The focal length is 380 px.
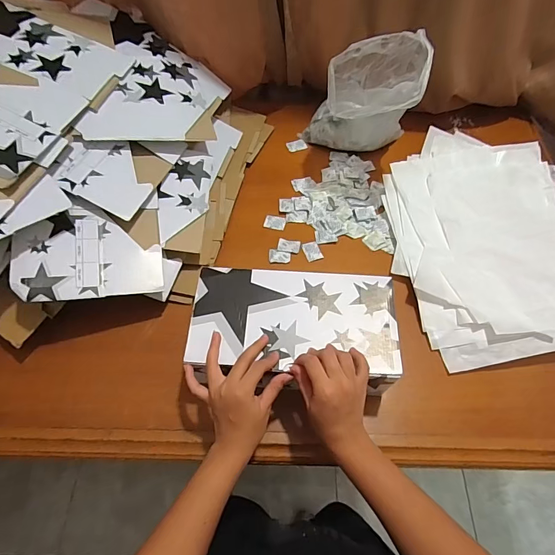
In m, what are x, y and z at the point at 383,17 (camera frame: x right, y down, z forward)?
(0.198, -0.489, 0.705)

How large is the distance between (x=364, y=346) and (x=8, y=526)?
1.373 metres

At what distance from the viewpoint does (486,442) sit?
528mm

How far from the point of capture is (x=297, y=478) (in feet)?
3.978

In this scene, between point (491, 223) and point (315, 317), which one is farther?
point (491, 223)

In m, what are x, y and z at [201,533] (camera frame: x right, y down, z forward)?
(-0.073, 0.246, 0.361)

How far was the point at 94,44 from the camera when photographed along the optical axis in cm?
66.4

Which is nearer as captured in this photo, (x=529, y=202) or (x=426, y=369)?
(x=426, y=369)

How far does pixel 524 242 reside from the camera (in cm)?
67.1

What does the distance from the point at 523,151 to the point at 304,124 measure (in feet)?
1.505

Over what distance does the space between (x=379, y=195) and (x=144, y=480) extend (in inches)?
40.51

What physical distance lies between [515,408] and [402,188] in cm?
41.3

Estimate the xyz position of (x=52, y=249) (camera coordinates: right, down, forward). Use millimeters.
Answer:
(-329, -40, 551)

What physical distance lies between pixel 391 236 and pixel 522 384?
0.314 m

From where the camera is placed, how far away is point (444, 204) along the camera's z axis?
27.86 inches

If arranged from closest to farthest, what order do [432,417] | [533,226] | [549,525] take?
[432,417] → [533,226] → [549,525]

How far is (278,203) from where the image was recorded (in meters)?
0.741

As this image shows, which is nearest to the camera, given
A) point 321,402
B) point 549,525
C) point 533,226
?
point 321,402

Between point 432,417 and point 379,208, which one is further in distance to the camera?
point 379,208

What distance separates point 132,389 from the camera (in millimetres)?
570

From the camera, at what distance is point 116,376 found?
22.87 inches

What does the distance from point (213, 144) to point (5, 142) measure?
354 millimetres

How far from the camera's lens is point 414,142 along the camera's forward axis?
2.652 feet
